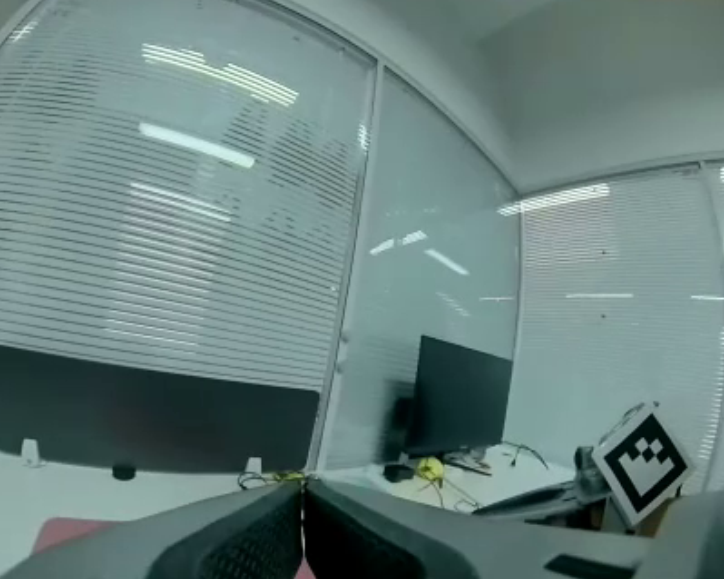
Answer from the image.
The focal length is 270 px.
I need the depth offset of point (x=532, y=385) relative to point (x=62, y=474), please. Tell me briefly.
=> Just about 119.4 cm.
I need the depth offset of point (x=233, y=142) relative to point (x=342, y=494), please. Tell me briefly.
=> Just about 57.9 cm.
I need the depth offset of point (x=516, y=269) relative to point (x=492, y=452), please. Tell me briefly.
=> Just about 46.8 cm.
How far into the scene is point (x=75, y=440), counting from the camera? Answer in a sentence.
=> The depth is 30.2 cm.
need distance point (x=62, y=474) to point (x=75, y=440)
Tell me briefly.
=> Just about 7.9 cm.
need distance point (x=342, y=494) to point (x=233, y=142)
Tell me briefly.
=> Somewhere around 81.6 cm.
